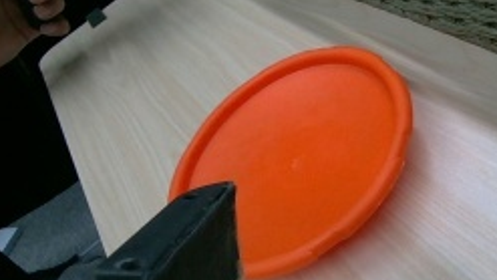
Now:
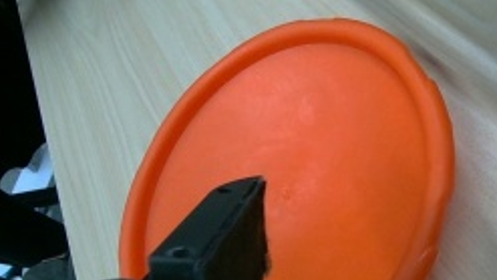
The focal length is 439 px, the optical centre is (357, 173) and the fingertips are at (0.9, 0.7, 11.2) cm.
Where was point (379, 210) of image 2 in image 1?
[364, 159]
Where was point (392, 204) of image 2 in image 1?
[374, 153]
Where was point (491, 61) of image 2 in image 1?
[438, 74]
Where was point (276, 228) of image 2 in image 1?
[286, 186]
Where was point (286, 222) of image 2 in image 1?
[293, 181]
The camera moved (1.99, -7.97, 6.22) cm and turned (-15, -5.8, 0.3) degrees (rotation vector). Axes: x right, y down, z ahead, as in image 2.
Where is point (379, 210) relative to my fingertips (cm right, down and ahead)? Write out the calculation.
Match in image 1: (364, 159)
Lens distortion: small
With the camera's turn undone = (364, 159) rotated by (15, 5.8, -0.3) degrees = (410, 39)
Shift in y = 39 - 210 = -171 px
Pixels from centre = 39 - 173 = -134 px
Depth = (focal length * move down - pixels from centre * move ahead) / shift = (439 * (-7.97) - (-134) * 6.22) / (-171) = (-3498.83 - (-833.48)) / (-171) = -2665.35 / (-171) = 15.6 cm
Right of the camera = (x - centre x) * depth / focal length = (379 - 357) * 15.6 / 439 = 0.8 cm
Down from the camera = (y - centre y) * depth / focal length = (210 - 173) * 15.6 / 439 = 1.3 cm
From the fingertips = (right, down, depth) - fingertips = (0.8, 1.3, 15.6) - (0.9, 0.7, 11.2) = (-0.1, 0.6, 4.4) cm
Would closing now pinch that exact spot? no
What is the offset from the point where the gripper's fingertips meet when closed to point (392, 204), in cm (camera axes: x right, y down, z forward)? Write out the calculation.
Match in image 1: (374, 153)
Lens distortion: small
With the camera's turn undone = (374, 153) rotated by (15, 5.8, -0.3) degrees = (421, 33)
Shift in y = 33 - 204 = -171 px
Pixels from centre = 33 - 173 = -140 px
Depth = (focal length * move down - pixels from centre * move ahead) / shift = (439 * (-7.97) - (-140) * 6.22) / (-171) = (-3498.83 - (-870.8)) / (-171) = -2628.03 / (-171) = 15.4 cm
Right of the camera = (x - centre x) * depth / focal length = (392 - 357) * 15.4 / 439 = 1.2 cm
Down from the camera = (y - centre y) * depth / focal length = (204 - 173) * 15.4 / 439 = 1.1 cm
From the fingertips = (right, down, depth) - fingertips = (1.2, 1.1, 15.4) - (0.9, 0.7, 11.2) = (0.3, 0.4, 4.2) cm
Would closing now pinch that exact spot? no
